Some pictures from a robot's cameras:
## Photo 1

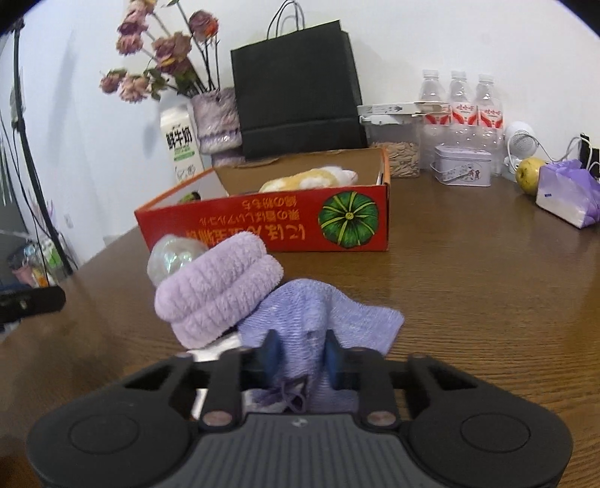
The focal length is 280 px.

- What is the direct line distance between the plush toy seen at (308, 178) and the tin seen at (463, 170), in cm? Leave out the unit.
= 31.2
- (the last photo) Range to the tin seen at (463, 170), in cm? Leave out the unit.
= 40.8
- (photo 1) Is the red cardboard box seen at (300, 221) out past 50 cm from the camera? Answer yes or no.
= No
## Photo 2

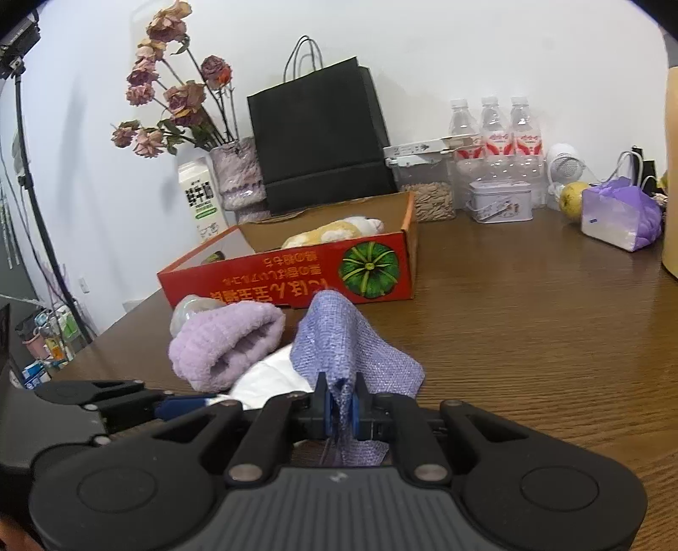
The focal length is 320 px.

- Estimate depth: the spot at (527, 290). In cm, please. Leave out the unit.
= 26.9
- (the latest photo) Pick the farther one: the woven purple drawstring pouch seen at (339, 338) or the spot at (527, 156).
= spot at (527, 156)
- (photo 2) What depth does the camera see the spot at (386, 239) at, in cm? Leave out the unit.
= 27.7
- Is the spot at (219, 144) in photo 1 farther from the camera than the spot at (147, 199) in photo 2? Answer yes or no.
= No
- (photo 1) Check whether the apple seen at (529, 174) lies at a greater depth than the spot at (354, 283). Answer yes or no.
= Yes
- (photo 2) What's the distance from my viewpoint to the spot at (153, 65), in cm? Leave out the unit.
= 38.5
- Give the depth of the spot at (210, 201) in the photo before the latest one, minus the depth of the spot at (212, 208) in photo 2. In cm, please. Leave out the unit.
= -33.8
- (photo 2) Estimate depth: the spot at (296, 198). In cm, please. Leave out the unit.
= 59.5
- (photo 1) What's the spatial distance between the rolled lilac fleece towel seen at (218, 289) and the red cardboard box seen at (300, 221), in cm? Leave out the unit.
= 12.1
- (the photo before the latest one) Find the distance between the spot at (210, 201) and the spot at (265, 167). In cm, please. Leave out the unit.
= 22.9
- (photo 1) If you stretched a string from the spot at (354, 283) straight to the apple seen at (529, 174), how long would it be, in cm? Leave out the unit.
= 39.1
